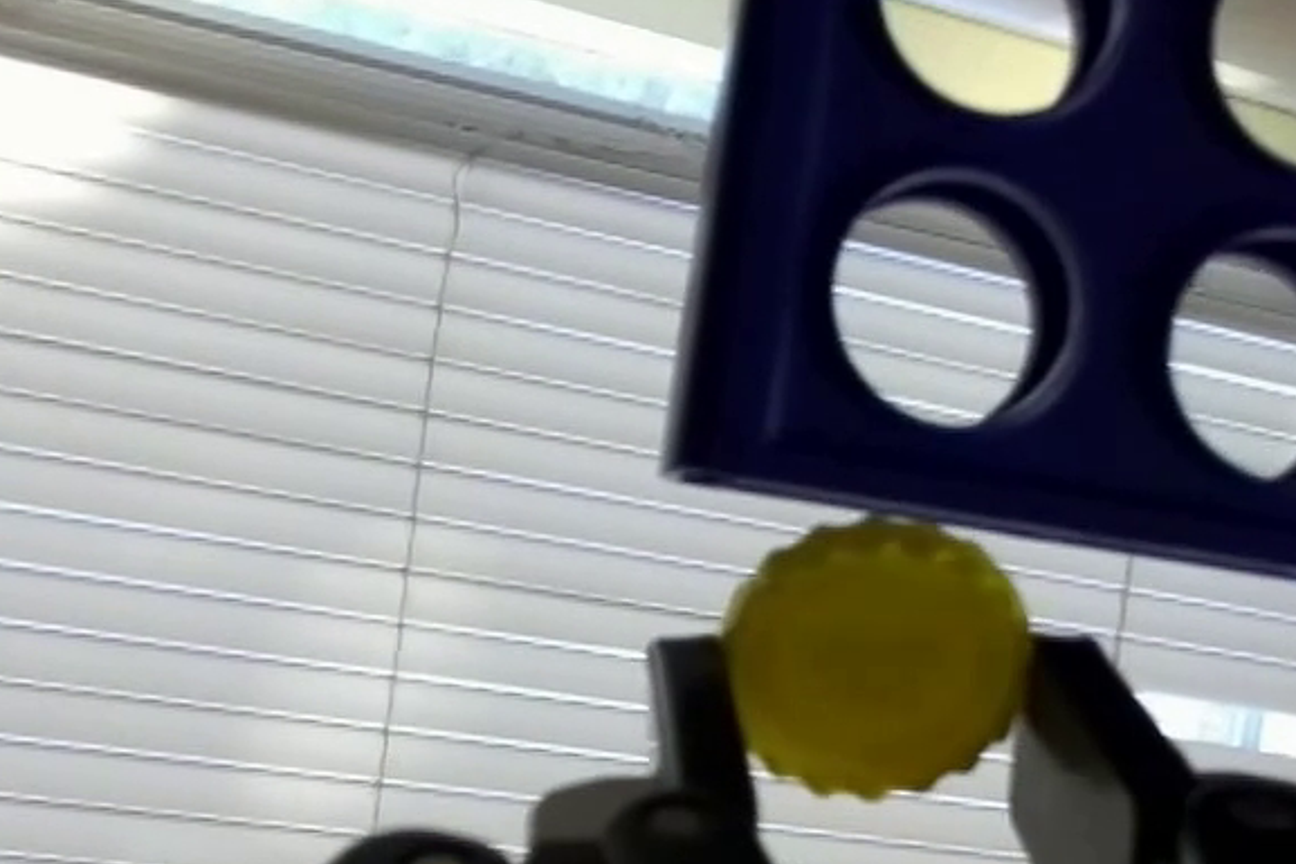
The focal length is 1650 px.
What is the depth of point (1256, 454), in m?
0.754
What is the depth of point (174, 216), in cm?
62.2
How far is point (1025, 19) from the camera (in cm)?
72.0
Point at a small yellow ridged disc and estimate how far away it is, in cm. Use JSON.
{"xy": [881, 611], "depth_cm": 15.6}
